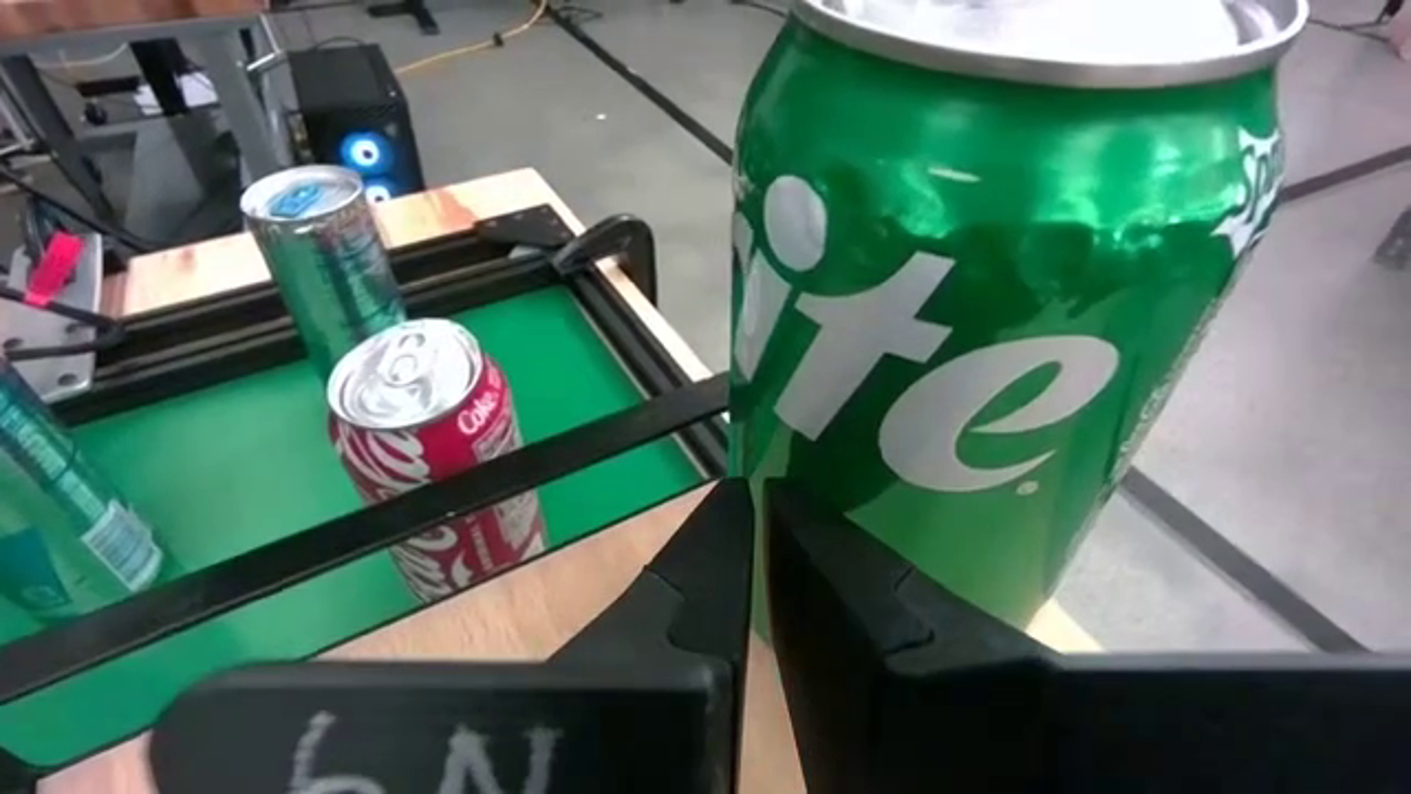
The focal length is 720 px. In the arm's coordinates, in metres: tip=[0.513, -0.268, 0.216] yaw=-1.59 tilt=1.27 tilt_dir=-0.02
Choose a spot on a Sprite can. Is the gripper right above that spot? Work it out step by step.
Sprite can: pixel (968, 442)
Where the gripper would land: (772, 513)
Offset right in the picture ≈ 0.022 m
Offset up in the picture ≈ -0.009 m (as if seen from straight overhead; perspective puts the point's pixel above the landing spot)
Picture right, in the arm's axes = (cos(yaw), sin(yaw)) = (cos(-1.59), sin(-1.59)) = (-0.019, -1.000)
Picture up, in the arm's axes = (-sin(yaw), cos(yaw)) = (1.000, -0.019)
Move = offset right × picture right + offset up × picture up = 0.022 × (-0.019, -1.000) + (-0.009) × (1.000, -0.019) = (-0.009, -0.022) m
Goal = tip + move = (0.513, -0.268) + (-0.009, -0.022) = (0.504, -0.290) m
Distance to move = √((-0.009)² + (-0.022)²) = 0.024 m
Lined up (within 0.02 m)? 0.024 ≥ 0.02, so no
